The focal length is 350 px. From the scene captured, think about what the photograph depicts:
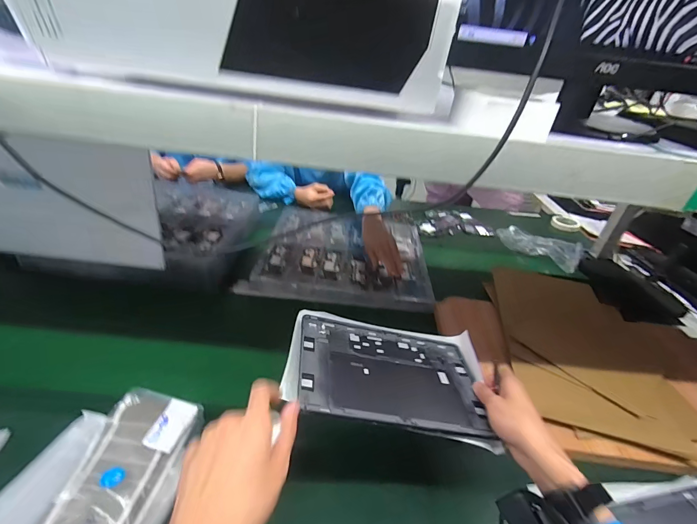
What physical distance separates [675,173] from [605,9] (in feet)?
0.70

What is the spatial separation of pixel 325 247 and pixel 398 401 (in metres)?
0.61

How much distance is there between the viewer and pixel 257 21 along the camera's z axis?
0.31 meters

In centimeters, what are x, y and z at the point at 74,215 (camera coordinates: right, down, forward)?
(-51.4, -8.7, 65.0)

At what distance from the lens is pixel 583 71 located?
1.440 feet

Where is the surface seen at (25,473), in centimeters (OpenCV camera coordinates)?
(-41.4, 27.2, 44.5)

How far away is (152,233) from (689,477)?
3.208ft

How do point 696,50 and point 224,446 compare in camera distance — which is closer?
point 224,446

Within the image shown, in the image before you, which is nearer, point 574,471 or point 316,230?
point 574,471

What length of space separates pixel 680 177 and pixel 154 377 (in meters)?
0.79

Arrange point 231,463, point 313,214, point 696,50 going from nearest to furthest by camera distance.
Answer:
1. point 231,463
2. point 696,50
3. point 313,214

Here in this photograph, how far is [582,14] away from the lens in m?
0.41

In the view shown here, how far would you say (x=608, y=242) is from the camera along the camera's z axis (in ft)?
3.79

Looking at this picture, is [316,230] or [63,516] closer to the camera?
[63,516]

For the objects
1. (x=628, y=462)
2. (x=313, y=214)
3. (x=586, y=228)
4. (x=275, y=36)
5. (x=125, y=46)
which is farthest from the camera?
(x=586, y=228)

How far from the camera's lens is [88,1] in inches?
13.52

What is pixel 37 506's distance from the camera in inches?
16.38

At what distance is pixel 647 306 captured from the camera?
3.327ft

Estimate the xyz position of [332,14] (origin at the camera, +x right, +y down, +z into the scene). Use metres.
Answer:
(-0.014, -0.219, 0.306)

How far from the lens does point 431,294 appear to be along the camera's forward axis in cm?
85.3

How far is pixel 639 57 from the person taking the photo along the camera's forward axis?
0.43 metres

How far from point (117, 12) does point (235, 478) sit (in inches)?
18.31

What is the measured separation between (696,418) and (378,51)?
79.1cm
